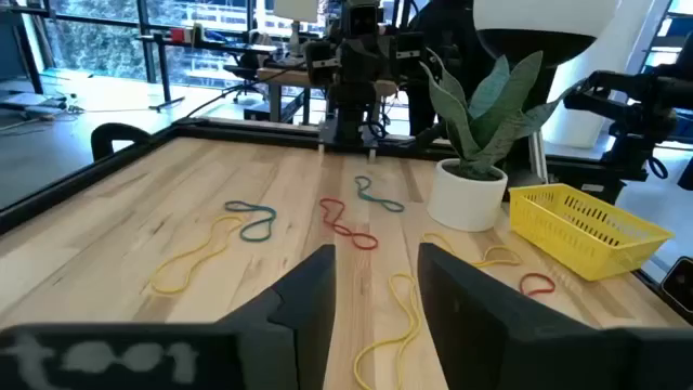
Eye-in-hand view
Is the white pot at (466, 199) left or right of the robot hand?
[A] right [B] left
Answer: A
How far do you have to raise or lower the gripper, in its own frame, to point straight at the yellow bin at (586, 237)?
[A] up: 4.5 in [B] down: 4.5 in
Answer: B
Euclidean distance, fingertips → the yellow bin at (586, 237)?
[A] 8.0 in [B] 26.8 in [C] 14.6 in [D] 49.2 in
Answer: C
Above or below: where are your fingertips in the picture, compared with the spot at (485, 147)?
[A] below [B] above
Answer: A
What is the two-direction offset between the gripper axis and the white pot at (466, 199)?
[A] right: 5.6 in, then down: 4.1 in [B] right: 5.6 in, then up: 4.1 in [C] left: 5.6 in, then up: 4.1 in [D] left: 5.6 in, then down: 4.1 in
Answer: A
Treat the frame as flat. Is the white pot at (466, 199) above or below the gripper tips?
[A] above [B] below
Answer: A
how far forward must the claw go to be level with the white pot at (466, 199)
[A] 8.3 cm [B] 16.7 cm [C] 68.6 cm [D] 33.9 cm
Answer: D
